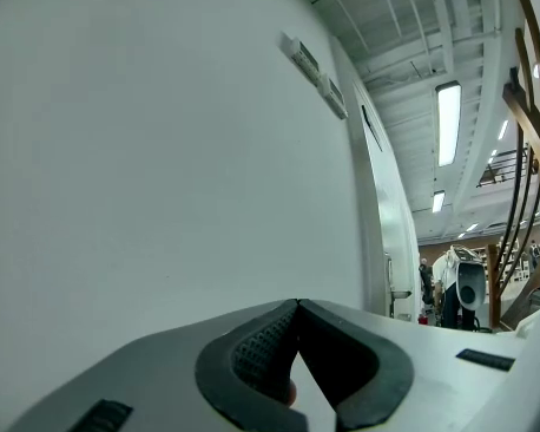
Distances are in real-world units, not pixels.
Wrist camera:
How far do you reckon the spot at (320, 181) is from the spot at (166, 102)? 201 mm.
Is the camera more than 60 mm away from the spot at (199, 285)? Yes.
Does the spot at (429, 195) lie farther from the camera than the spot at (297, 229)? Yes.
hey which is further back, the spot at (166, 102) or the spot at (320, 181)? The spot at (320, 181).
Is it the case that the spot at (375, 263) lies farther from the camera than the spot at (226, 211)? Yes.
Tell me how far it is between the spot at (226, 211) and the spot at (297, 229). 84 mm.
